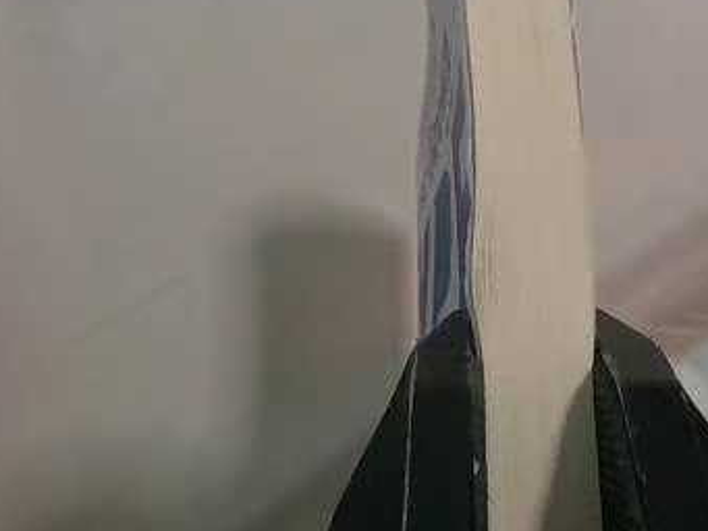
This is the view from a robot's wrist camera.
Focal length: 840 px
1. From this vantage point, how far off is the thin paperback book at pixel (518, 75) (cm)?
10.4
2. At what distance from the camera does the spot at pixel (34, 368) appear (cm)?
30.7
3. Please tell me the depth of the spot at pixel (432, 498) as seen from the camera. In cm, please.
7.1
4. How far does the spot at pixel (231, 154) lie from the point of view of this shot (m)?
0.331
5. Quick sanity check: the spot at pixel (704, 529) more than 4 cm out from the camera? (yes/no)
yes
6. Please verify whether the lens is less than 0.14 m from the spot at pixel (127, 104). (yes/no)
no
